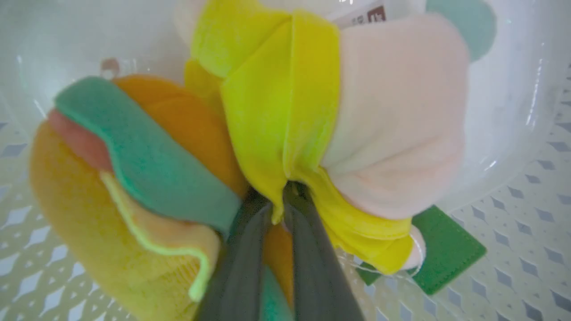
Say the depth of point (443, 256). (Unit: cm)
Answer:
approx. 10.1 cm
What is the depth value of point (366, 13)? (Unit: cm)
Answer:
approx. 9.6 cm
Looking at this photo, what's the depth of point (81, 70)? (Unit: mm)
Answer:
approx. 109 mm
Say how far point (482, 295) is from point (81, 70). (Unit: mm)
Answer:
approx. 223 mm
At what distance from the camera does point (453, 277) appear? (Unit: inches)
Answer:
approx. 3.8 in
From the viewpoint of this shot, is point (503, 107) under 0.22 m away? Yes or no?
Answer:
yes
